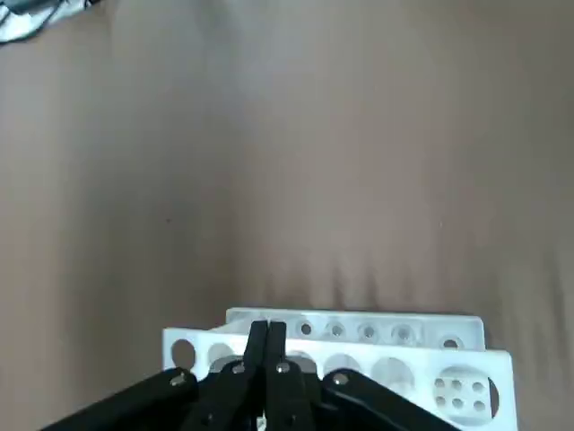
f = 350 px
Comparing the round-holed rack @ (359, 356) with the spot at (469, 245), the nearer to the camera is the round-holed rack @ (359, 356).
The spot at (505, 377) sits 174 mm from the camera.
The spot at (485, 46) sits 274 mm from the camera.
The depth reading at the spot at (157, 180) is 389 mm.
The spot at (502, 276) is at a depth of 257 mm.
